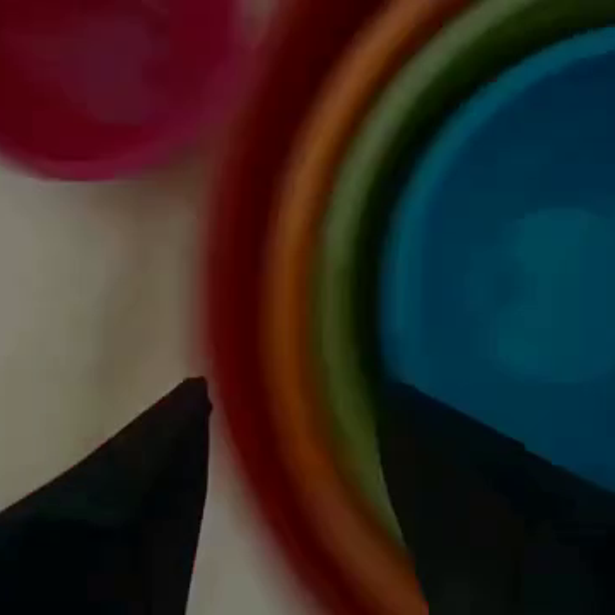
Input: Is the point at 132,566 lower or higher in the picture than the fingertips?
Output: lower
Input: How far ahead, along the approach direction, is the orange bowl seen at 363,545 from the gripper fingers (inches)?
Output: 0.6 in
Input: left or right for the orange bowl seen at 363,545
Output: right
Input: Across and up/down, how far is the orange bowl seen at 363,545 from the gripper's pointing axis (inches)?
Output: 0.7 in to the right, 1.9 in down
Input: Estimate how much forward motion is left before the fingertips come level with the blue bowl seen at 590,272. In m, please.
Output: 0.075 m
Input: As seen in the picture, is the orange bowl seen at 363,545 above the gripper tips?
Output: no
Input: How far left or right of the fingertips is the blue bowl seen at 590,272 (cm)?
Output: 9.7 cm to the right
